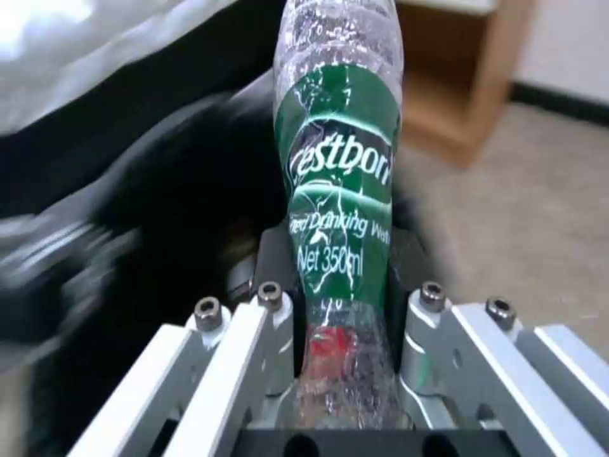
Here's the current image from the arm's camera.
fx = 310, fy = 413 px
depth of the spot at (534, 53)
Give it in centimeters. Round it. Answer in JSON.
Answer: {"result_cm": 82}
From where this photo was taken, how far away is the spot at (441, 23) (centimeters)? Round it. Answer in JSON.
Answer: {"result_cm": 88}
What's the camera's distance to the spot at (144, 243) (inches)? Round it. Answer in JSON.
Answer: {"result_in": 9}
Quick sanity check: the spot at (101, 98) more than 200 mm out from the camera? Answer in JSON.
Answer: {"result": true}
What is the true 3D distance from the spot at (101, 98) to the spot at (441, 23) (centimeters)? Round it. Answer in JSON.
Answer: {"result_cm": 86}
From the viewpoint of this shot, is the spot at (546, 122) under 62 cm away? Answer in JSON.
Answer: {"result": false}
